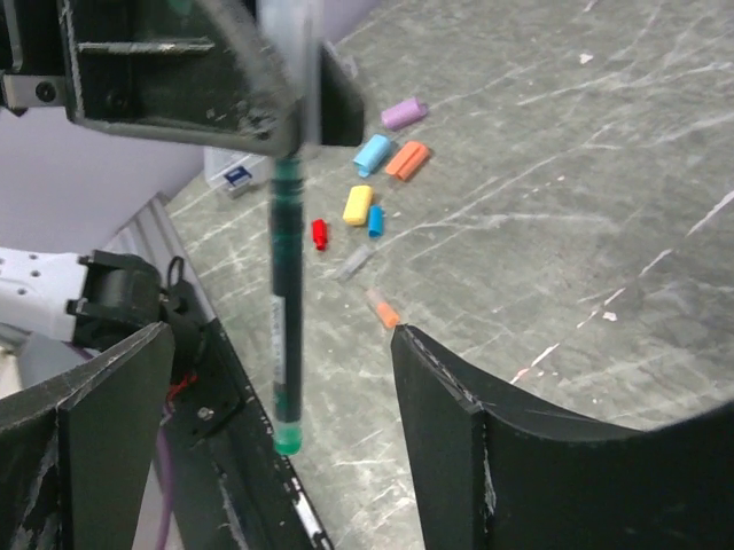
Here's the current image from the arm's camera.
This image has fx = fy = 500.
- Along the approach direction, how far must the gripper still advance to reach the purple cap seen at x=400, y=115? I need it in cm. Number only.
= 38.2
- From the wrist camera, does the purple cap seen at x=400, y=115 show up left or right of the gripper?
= right
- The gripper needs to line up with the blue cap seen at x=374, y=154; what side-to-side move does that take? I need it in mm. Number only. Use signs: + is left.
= -77
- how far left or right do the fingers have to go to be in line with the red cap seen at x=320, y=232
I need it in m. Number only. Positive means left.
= -0.022
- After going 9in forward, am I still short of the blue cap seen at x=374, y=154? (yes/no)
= yes
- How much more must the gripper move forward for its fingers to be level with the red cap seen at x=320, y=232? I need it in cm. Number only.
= 27.7
